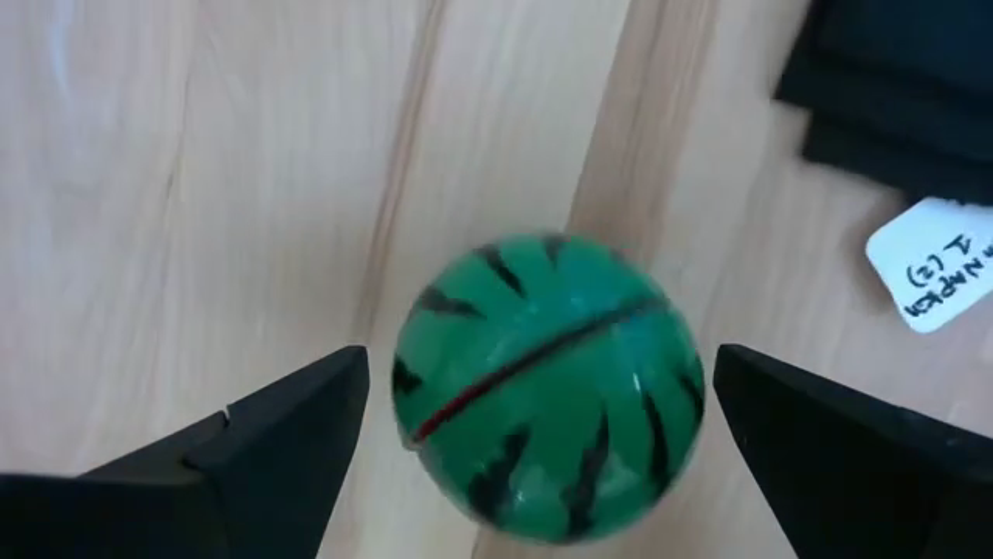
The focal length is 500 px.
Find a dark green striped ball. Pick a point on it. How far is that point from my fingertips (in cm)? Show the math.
Where the fingertips would meet: at (547, 373), depth ≈ 11.0 cm
Dark green striped ball: at (546, 420), depth ≈ 8.0 cm
Ahead = object depth - fingertip depth = 8.0 - 11.0 = -3.0 cm
Right of the fingertips ≈ -0.3 cm
Down from the fingertips ≈ 0.2 cm
Straight-line distance = √(ahead² + right² + down²) = √((-3.0)² + (-0.3)² + 0.2²) = 3.0 cm
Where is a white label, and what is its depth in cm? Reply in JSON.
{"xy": [936, 266], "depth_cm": 14.1}
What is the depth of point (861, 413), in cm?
7.3
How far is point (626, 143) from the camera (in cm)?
12.5
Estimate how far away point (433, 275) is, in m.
0.127
